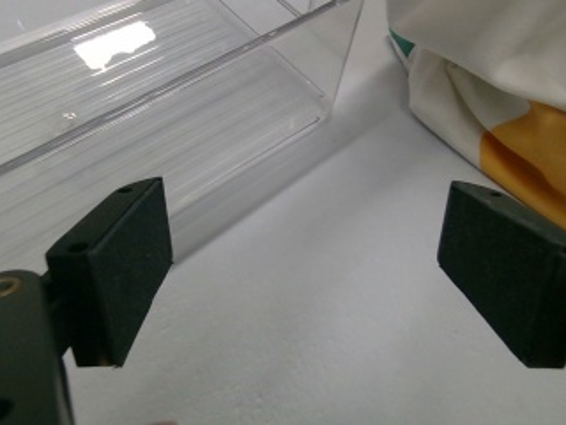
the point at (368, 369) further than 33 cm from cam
no
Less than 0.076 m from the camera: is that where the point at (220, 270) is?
no
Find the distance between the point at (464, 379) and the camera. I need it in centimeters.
Roughly 16.1 cm from the viewpoint.
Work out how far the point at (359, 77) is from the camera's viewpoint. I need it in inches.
9.5 in.
